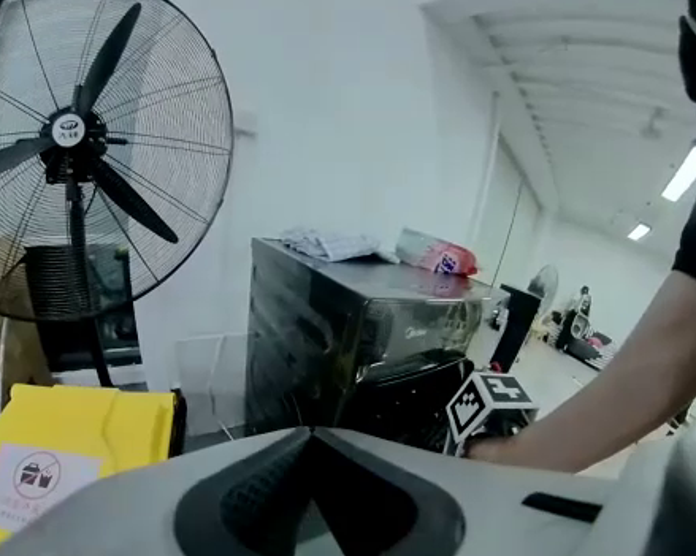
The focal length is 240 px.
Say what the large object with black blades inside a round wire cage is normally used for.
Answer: Moving air to cool people or a room
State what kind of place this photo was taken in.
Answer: It is a large indoor room with white walls and ceiling lights, like a workshop or lab.
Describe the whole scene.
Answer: A large black fan stands at the left against a white wall, above a yellow container with a sign on it. In the middle is a dark, boxy appliance with a crumpled pale item and a red and white package on top. A person's arm reaches in from the right near a cube with black and white marker patterns, and the room stretches away behind it.
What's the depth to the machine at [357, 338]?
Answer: Approximately 29.4 cm.
